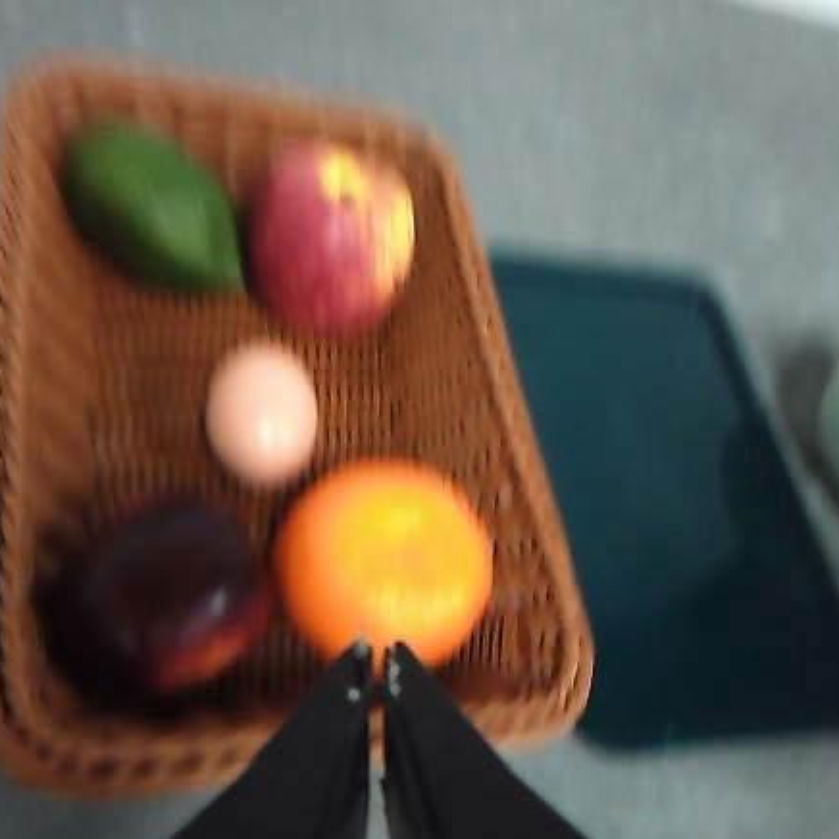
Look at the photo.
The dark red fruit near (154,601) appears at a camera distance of 25.8 cm.
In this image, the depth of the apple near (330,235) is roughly 34.4 cm.
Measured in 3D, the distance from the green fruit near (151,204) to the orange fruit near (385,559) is 17.0 cm.
